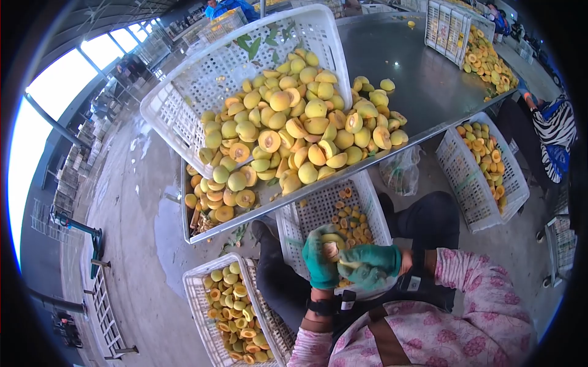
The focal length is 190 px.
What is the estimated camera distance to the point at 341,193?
2.964 ft

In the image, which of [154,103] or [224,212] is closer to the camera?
[154,103]

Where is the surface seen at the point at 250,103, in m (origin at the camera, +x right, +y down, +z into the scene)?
(-0.148, -0.273, 0.549)

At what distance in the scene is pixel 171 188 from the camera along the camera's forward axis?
1.300m

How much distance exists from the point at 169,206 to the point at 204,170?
104.0 centimetres

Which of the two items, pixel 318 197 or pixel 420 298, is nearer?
pixel 420 298

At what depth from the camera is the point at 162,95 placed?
0.409 meters

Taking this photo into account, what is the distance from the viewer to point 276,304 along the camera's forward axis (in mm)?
445

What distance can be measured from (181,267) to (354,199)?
1170mm

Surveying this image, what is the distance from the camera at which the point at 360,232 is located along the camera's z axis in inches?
31.13

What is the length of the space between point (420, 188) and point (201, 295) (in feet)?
3.962

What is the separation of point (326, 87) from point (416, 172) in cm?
63.8

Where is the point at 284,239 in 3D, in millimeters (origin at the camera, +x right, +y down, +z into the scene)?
(-41, 178, 644)

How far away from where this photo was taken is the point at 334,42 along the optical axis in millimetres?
371

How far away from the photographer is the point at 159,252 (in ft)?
3.657

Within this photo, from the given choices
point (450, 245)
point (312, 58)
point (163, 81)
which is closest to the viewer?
point (163, 81)

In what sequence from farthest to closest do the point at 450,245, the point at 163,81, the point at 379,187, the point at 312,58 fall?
the point at 379,187, the point at 312,58, the point at 450,245, the point at 163,81

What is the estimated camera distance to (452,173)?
2.337ft

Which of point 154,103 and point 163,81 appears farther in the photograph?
point 154,103

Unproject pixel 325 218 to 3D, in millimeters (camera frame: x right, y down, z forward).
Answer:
(137, 143, 873)

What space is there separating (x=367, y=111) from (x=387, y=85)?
27.9 cm

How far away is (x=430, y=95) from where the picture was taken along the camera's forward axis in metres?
0.846

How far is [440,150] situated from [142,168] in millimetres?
2704
